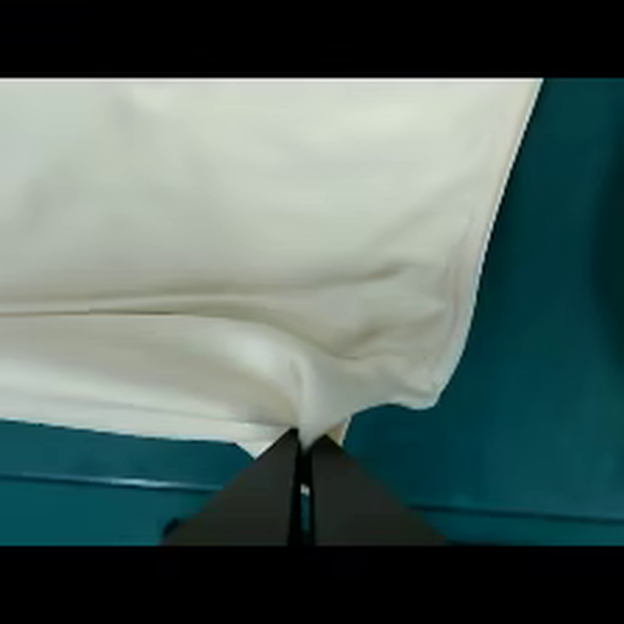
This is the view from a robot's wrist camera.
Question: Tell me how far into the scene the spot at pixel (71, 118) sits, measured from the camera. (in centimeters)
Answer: Measured from the camera, the spot at pixel (71, 118) is 27.2 centimeters away.

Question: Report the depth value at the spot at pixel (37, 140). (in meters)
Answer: The camera sees the spot at pixel (37, 140) at a depth of 0.275 meters.

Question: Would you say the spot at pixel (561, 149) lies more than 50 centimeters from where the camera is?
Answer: no

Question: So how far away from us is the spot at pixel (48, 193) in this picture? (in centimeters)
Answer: The camera sees the spot at pixel (48, 193) at a depth of 27.9 centimeters.

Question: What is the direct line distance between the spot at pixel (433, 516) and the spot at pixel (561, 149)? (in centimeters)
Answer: The distance separating the spot at pixel (433, 516) and the spot at pixel (561, 149) is roughly 18.0 centimeters.

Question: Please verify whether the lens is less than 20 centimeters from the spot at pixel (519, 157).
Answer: no

